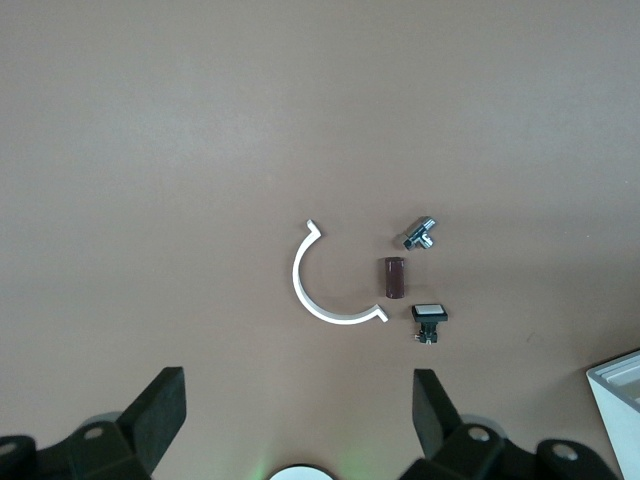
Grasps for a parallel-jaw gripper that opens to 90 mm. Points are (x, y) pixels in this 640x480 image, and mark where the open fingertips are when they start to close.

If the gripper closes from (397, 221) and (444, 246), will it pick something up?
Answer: Yes

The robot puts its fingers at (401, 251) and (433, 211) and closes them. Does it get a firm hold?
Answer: Yes

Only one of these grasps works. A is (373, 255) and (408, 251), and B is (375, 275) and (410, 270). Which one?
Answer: B

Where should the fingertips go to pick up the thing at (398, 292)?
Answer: [[378, 276], [407, 274]]

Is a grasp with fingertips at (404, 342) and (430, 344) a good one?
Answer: No

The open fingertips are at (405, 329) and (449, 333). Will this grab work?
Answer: Yes

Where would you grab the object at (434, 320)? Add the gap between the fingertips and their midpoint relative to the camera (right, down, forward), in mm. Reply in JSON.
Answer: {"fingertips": [[400, 309], [448, 322]], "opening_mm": 81, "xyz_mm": [164, 117, 627]}

